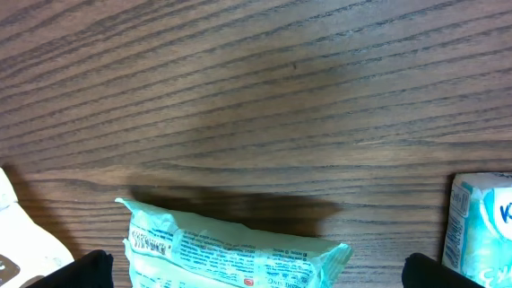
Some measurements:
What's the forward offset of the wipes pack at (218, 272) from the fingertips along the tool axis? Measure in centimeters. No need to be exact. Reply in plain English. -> In the pointing direction, the distance still to close between the jaws and the wipes pack at (218, 272) is 4 centimeters.
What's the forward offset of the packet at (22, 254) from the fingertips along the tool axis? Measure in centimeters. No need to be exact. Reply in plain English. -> In the pointing direction, the distance still to close between the jaws and the packet at (22, 254) is 7 centimeters.
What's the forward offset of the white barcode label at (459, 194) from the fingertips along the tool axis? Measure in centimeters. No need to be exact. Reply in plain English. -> In the pointing direction, the distance still to close between the jaws and the white barcode label at (459, 194) is 5 centimeters.
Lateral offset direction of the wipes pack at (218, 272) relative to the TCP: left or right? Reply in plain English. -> From the hand's current position, the wipes pack at (218, 272) is to the left.
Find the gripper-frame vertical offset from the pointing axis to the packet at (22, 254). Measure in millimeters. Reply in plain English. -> The gripper's vertical error to the packet at (22, 254), expressed in its own frame, is 64 millimeters down.
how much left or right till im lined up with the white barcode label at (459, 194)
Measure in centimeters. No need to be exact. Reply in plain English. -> The horizontal offset in the image from the tool tip to the white barcode label at (459, 194) is 9 centimeters right.
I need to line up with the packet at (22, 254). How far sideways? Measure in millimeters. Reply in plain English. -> The horizontal offset in the image from the tool tip to the packet at (22, 254) is 160 millimeters left.
